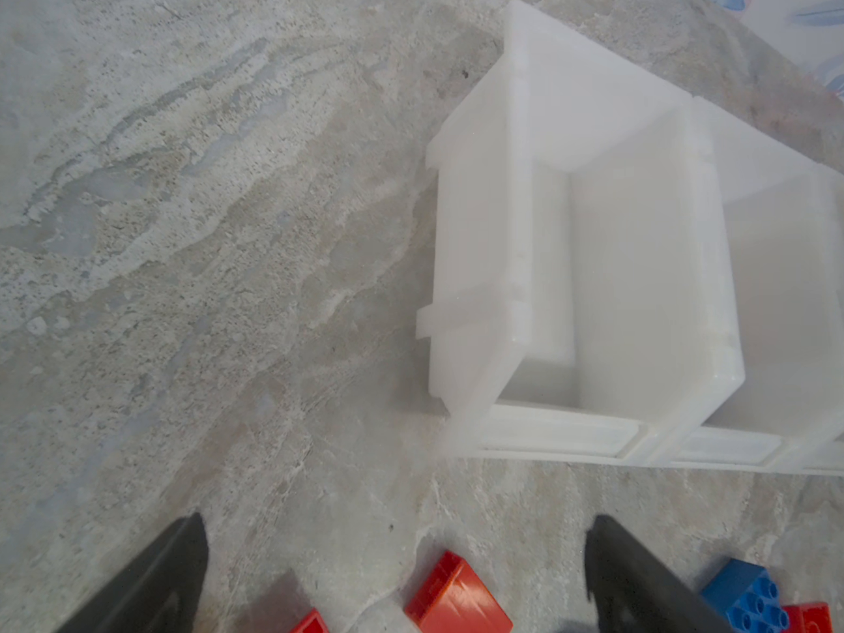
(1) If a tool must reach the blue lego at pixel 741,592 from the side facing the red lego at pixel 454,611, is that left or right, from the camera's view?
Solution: Left.
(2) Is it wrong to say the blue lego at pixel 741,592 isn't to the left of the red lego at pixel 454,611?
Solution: No.
